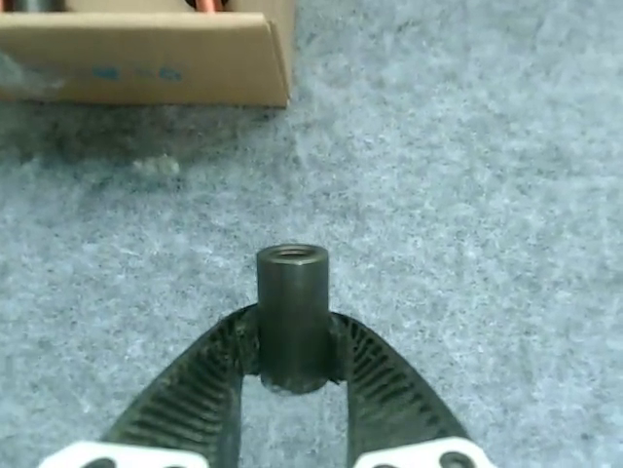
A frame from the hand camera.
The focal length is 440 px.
nearer the camera? point [49, 447] or point [441, 424]
Point [441, 424]
Quick one: depth of point [25, 151]? Use centimeters.
17.4cm
How far does the camera sit from point [53, 452]? Use centimeters.
15.7cm
